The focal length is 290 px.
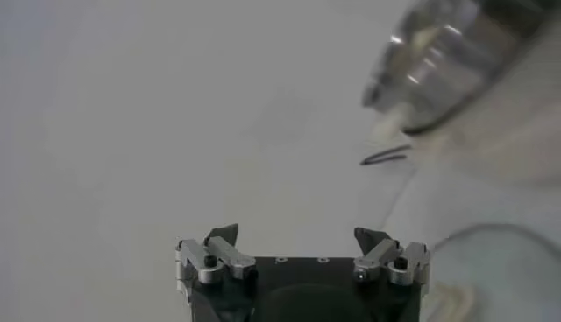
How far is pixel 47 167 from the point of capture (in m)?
0.603

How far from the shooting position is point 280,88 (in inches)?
25.71

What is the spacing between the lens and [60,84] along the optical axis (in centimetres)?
60.6

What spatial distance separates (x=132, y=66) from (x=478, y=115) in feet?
2.103

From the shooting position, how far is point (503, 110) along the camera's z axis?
0.275 m

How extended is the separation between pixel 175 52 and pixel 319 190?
0.444m

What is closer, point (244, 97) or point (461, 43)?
point (461, 43)

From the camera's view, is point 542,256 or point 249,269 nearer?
point 249,269

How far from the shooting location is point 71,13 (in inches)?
24.34

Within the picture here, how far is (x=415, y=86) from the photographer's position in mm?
297

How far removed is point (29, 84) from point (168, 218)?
1.321 feet

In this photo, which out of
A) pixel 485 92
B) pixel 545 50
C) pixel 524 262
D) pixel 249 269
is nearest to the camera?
pixel 249 269

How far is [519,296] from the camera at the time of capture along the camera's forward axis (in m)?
0.292

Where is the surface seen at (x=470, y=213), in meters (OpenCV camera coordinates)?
(0.278, 0.069, 0.420)

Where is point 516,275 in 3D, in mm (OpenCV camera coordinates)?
(251, 116, 305)

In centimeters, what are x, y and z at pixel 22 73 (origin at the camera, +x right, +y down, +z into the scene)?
(-54.0, -19.4, 59.9)

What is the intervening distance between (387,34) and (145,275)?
76.9 centimetres

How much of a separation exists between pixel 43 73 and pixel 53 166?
0.200 m

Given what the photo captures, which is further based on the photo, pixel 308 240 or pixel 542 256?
pixel 308 240

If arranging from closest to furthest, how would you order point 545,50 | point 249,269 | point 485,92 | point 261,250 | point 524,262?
point 249,269 < point 545,50 < point 485,92 < point 524,262 < point 261,250

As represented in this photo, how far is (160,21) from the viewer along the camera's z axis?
2.095ft

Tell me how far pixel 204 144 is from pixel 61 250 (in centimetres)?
37.0

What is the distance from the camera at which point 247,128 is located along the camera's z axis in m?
0.644
